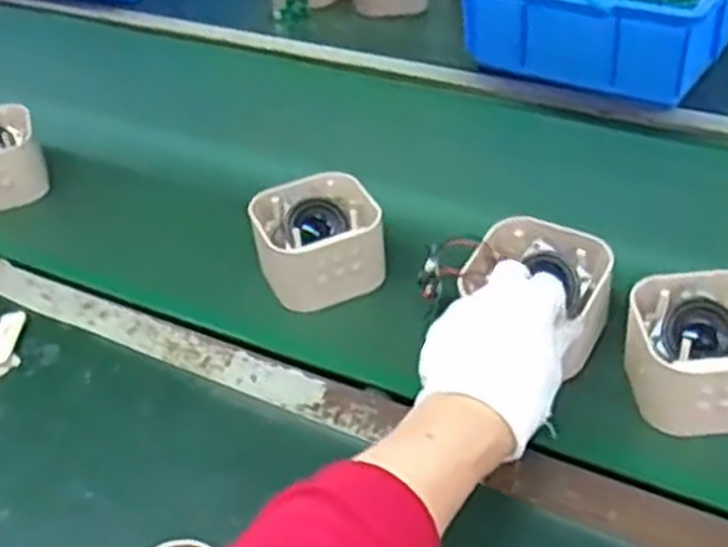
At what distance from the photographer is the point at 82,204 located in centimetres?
85.0

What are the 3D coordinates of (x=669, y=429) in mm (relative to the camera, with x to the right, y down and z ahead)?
(189, 97, 556)

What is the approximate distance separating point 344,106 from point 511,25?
0.644 ft

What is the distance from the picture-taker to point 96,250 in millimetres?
866

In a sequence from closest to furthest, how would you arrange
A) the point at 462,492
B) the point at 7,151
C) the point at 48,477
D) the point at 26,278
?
the point at 462,492 → the point at 48,477 → the point at 26,278 → the point at 7,151

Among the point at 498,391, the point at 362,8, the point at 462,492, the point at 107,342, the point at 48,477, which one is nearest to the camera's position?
the point at 462,492

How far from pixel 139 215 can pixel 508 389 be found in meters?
0.50

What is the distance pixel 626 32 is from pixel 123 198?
0.49 meters

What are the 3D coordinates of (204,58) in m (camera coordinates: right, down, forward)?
(-0.184, -0.248, 1.049)

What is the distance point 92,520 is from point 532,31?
1.966ft

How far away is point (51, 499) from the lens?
0.55 meters

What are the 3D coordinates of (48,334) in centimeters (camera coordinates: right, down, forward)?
(-23.0, 4.4, 66.8)

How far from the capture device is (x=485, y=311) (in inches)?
20.18

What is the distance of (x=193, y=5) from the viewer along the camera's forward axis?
126.0 cm

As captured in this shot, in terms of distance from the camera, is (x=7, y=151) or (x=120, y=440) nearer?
(x=120, y=440)

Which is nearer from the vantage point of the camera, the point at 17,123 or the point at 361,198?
the point at 361,198

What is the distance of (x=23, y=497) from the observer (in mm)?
556

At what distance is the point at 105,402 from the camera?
608 mm

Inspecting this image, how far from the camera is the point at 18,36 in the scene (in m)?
1.18

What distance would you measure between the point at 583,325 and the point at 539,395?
0.10 metres

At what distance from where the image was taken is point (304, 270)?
0.66m

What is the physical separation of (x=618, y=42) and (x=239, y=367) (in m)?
0.47

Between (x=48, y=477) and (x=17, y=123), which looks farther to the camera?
(x=17, y=123)
